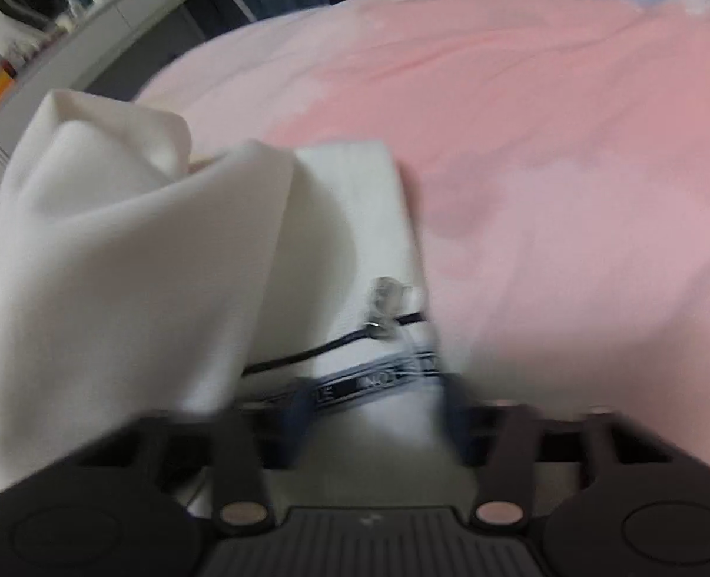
Which one's nearer, pixel (612, 2) or pixel (65, 30)?
Pixel (612, 2)
Which one's nearer, pixel (280, 6) or the cluttered shelf at (89, 31)?
The cluttered shelf at (89, 31)
Which one's nearer, pixel (503, 8) or pixel (664, 33)?
Pixel (664, 33)
What's the distance between the cluttered shelf at (89, 31) and pixel (336, 70)?
Approximately 113.2 cm
Would you say pixel (229, 141) sits under 48 cm away from the camera? Answer yes or no.
Yes
How far is pixel (336, 70) from where the picture was taken?
Approximately 30.7 cm
